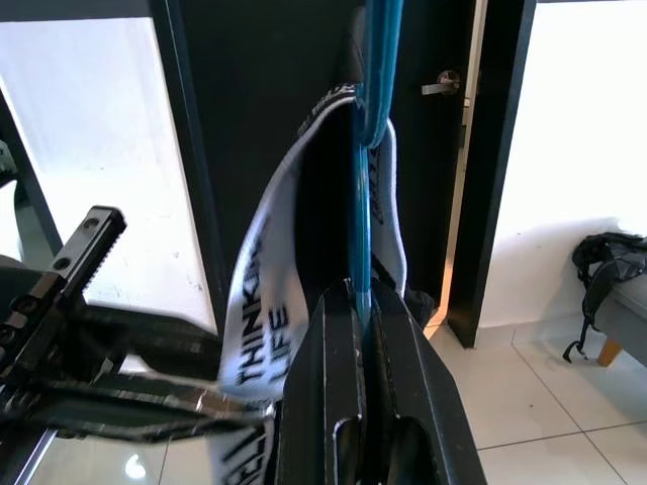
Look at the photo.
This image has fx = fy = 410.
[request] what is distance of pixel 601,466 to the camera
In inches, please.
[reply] 36.1 in.
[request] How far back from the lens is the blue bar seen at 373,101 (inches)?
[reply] 3.1 in.
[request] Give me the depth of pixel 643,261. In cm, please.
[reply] 99.7 cm.
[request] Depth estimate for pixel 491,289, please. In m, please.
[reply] 1.174 m.
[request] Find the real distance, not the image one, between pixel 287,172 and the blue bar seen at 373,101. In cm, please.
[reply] 2.9 cm.
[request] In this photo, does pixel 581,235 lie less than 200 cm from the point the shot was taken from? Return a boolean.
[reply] True
